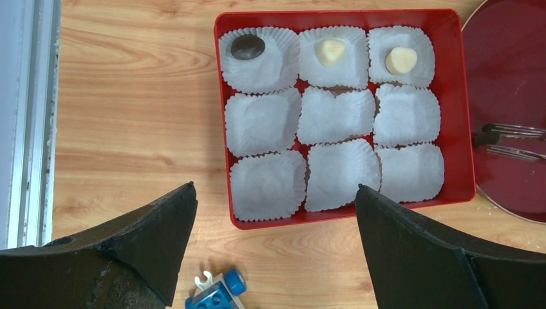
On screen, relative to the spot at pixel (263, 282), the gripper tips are higher.
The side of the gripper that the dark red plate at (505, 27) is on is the right.
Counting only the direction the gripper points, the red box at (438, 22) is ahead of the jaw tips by 22.3 cm.
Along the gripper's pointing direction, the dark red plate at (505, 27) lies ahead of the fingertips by 27.2 cm.
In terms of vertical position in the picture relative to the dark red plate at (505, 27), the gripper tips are further down.
